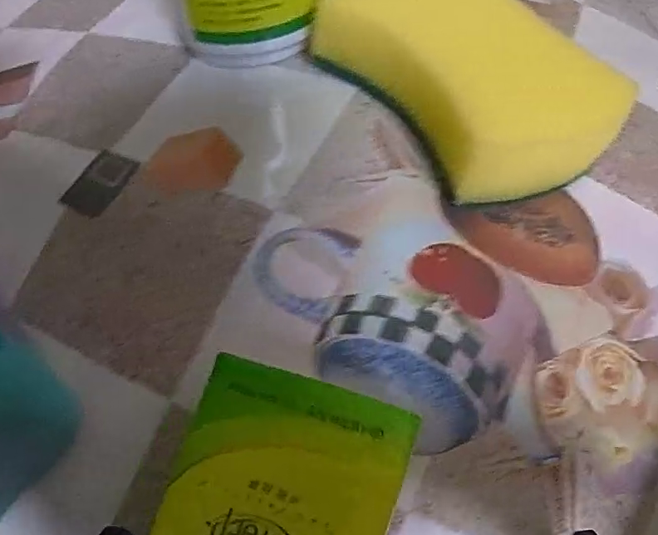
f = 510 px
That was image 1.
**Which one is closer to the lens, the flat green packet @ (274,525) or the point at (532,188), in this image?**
The flat green packet @ (274,525)

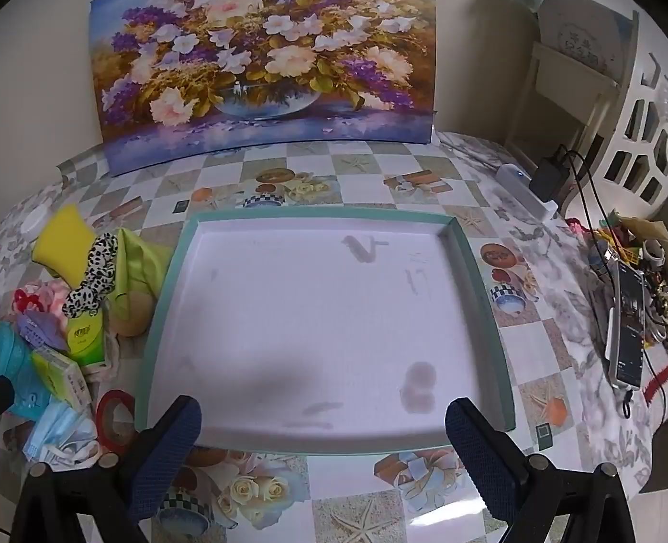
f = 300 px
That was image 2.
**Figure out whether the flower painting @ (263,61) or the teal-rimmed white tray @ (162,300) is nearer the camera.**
The teal-rimmed white tray

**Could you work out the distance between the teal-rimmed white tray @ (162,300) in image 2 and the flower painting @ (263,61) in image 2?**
389 millimetres

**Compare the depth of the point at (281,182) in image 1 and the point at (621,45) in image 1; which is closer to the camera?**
The point at (281,182) in image 1

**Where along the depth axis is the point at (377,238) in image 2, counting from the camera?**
318 millimetres

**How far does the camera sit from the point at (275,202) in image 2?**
353 millimetres

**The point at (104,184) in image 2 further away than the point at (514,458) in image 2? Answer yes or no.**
Yes

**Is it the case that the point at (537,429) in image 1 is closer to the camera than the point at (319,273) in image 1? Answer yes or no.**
Yes

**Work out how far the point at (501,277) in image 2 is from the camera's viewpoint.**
301 millimetres

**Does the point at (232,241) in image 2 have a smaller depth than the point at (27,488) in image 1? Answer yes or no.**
No

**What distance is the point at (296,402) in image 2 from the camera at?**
207 millimetres

